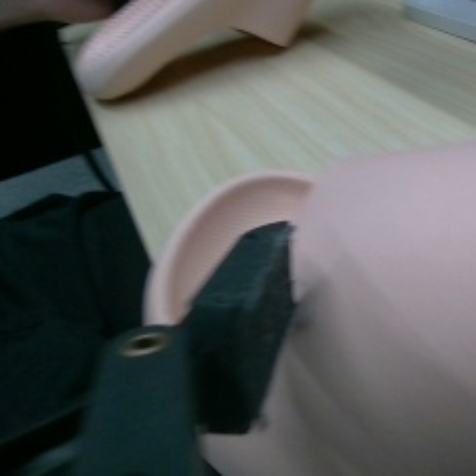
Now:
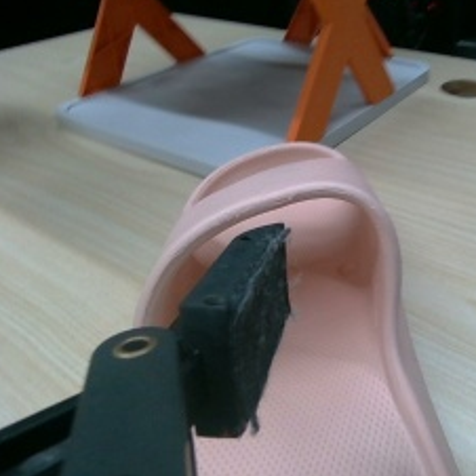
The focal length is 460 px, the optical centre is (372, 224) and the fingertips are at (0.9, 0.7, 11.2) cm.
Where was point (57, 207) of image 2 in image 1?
[427, 81]
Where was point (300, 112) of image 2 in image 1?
out of view
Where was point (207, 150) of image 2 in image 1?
out of view
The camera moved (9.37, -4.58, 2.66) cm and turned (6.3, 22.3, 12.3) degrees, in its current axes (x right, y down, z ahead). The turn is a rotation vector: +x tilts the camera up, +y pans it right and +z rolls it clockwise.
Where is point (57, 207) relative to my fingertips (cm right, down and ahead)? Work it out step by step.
In image 1: (427, 81)
Lens distortion: small
With the camera's turn undone = (427, 81) rotated by (-6.3, -22.3, -12.3) degrees = (219, 141)
Parallax in x = 219 - 57 = 162 px
Pixels from centre = 219 - 372 = -153 px
Depth = (focal length × move right - pixels from centre × move ahead) / parallax = (460 × 9.37 - (-153) × 2.66) / 162 = (4310.2 - (-406.98)) / 162 = 4717.18 / 162 = 29.1 cm
Right of the camera ≈ -20.1 cm
Down from the camera ≈ -1.1 cm
From the fingertips = (right, down, depth) - fingertips = (-20.1, -1.1, 29.1) - (0.9, 0.7, 11.2) = (-21.0, -1.8, 17.9) cm
If I closed now, would that point be between the fingertips? no
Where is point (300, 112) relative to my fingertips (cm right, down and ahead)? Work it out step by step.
In image 1: out of view, so can't triangulate
Depth ≈ 29.8 cm
Right of the camera = (x - centre x) × depth / focal length = (300 - 372) × 29.8 / 460 = -4.7 cm
Down from the camera = (y - centre y) × depth / focal length = (112 - 224) × 29.8 / 460 = -7.3 cm
From the fingertips = (right, down, depth) - fingertips = (-4.7, -7.3, 29.8) - (0.9, 0.7, 11.2) = (-5.6, -8.0, 18.6) cm
If I closed now, would that point be between the fingertips? no
